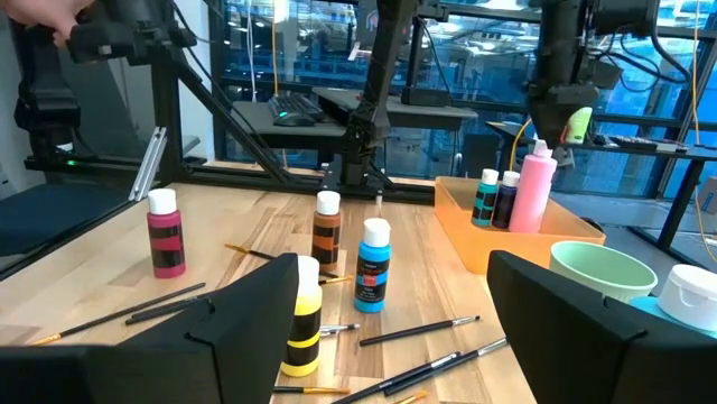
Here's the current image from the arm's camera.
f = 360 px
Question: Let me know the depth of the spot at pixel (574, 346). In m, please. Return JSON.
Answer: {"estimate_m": 0.070}

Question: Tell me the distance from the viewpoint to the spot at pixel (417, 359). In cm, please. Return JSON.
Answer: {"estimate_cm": 33.5}

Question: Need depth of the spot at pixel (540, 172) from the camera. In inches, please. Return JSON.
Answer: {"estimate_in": 22.7}

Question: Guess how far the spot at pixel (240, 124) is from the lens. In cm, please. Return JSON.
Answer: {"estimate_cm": 74.8}

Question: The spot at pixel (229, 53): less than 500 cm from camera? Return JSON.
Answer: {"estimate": true}

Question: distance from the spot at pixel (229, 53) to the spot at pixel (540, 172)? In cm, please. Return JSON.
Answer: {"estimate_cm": 325.5}

